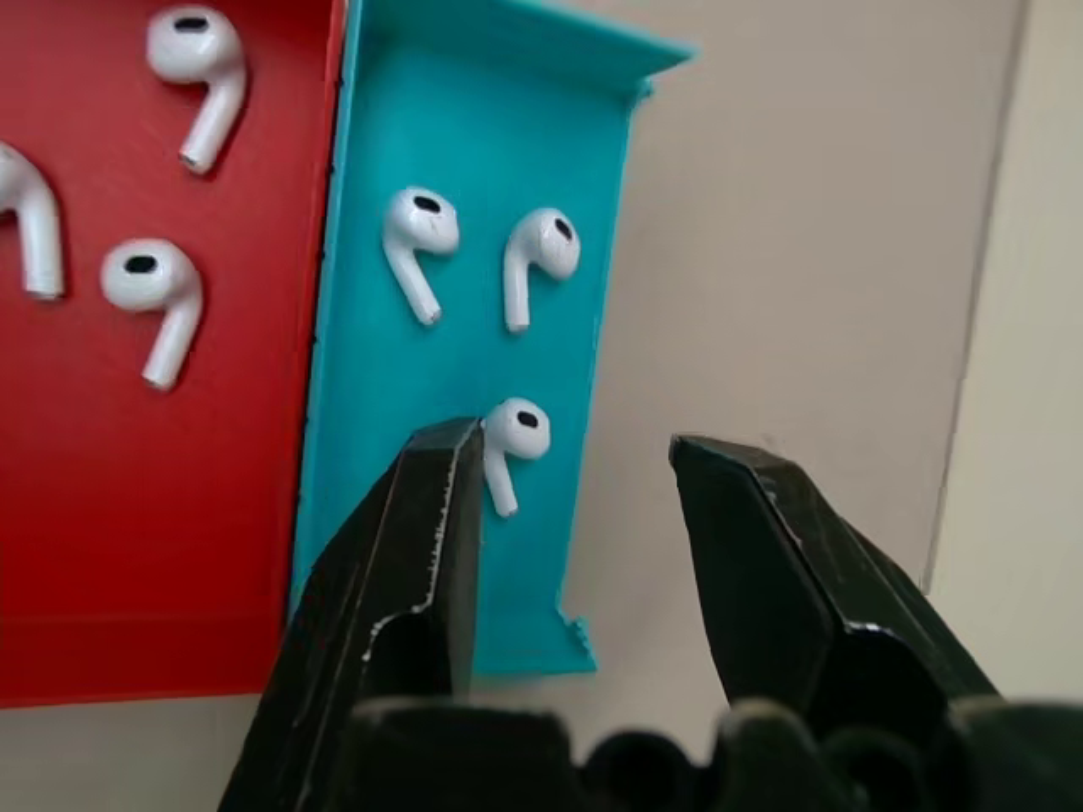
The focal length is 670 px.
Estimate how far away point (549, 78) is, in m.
0.17
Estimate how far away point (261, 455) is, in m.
0.15
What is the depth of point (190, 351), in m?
0.15
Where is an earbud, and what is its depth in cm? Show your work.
Location: (148, 274)
Endpoints: (130, 240), (186, 356)
Span in the image = √((186 − 130)² + (356 − 240)²) = 129 px
True span ≈ 2.5 cm
Distance from the camera = focal length × true span ÷ span in the image = 670 × 2.5 ÷ 129 = 13.0 cm
